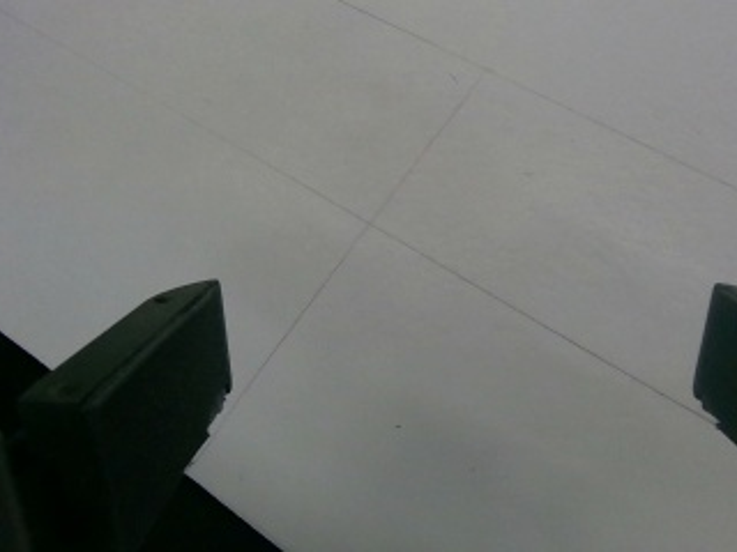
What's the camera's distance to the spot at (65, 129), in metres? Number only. 0.229
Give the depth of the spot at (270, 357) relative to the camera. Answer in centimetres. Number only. 18.4
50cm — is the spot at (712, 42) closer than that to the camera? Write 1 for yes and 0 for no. 1
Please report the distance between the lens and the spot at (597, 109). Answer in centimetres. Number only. 21.0
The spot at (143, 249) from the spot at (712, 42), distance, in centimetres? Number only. 26.7
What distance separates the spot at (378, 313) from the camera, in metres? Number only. 0.186
